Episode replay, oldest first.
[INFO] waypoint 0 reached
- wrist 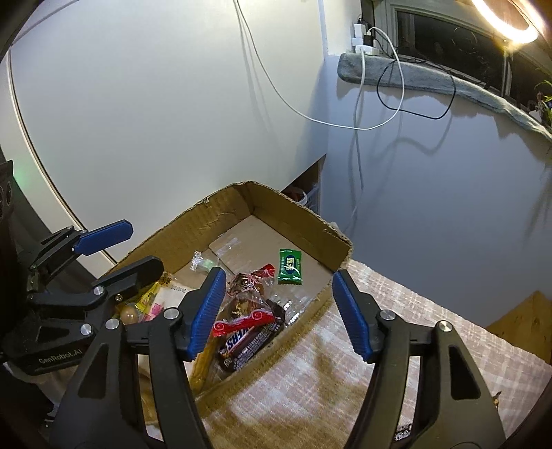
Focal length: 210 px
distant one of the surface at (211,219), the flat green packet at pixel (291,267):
The surface at (211,219)
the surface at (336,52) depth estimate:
44.2 cm
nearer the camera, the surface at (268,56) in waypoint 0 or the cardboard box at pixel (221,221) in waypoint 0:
The cardboard box at pixel (221,221) in waypoint 0
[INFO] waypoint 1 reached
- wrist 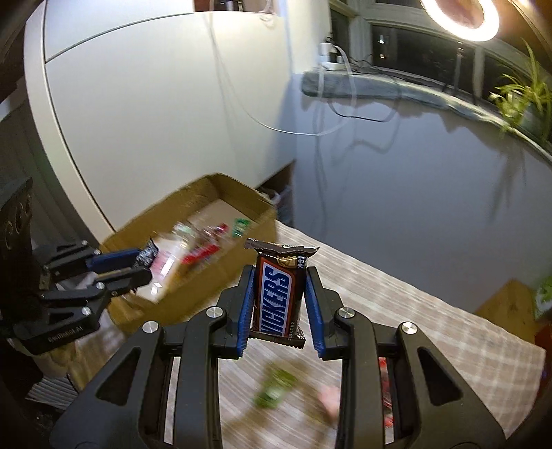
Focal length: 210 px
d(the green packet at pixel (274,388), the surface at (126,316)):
20.4 cm
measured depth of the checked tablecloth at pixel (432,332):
18.0 cm
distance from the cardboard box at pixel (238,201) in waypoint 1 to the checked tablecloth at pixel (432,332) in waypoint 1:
35.4 cm
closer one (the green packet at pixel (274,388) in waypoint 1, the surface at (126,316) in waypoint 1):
The green packet at pixel (274,388) in waypoint 1
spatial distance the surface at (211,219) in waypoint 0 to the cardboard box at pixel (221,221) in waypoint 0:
1.4 cm
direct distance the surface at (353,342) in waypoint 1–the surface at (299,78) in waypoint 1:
68.3 cm
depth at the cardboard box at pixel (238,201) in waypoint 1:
35.9 cm
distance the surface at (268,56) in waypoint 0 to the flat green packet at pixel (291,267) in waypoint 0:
37.2 cm
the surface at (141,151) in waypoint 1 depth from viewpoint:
33.1 cm
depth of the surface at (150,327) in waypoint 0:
6.4 cm
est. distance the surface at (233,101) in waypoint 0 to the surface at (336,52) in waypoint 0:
38.0 cm
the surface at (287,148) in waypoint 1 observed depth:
70.9 cm
